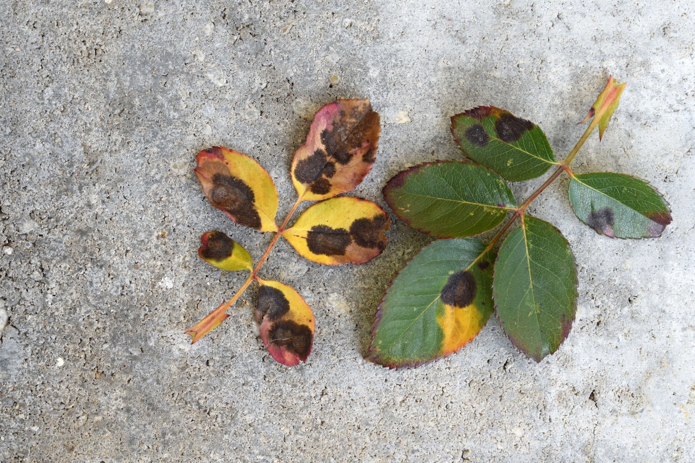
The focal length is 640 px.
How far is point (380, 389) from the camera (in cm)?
19.9
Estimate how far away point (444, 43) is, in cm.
20.0
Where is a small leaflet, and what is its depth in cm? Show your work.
Location: (502, 142)
Edges: (451, 118), (556, 163)
Apparent size = √((556 - 451)² + (163 - 118)²) = 114 px
Physical size ≈ 3.3 cm
Distance from the camera = focal length · physical size / apparent size = 640 · 3.3 / 114 = 18.5 cm
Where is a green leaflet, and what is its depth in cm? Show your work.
Location: (536, 288)
Edges: (533, 217), (537, 360)
Apparent size = √((537 - 533)² + (360 - 217)²) = 143 px
Physical size ≈ 4.1 cm
Distance from the camera = focal length · physical size / apparent size = 640 · 4.1 / 143 = 18.3 cm
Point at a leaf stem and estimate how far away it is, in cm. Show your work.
Location: (225, 306)
Edges: (193, 342), (301, 199)
Apparent size = √((301 - 193)² + (342 - 199)²) = 179 px
Physical size ≈ 5.3 cm
Distance from the camera = focal length · physical size / apparent size = 640 · 5.3 / 179 = 18.9 cm
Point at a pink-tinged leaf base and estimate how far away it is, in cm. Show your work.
Location: (605, 106)
Edges: (598, 139), (615, 82)
Apparent size = √((615 - 598)² + (139 - 82)²) = 59 px
Physical size ≈ 1.7 cm
Distance from the camera = focal length · physical size / apparent size = 640 · 1.7 / 59 = 18.4 cm
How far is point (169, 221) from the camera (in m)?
0.194
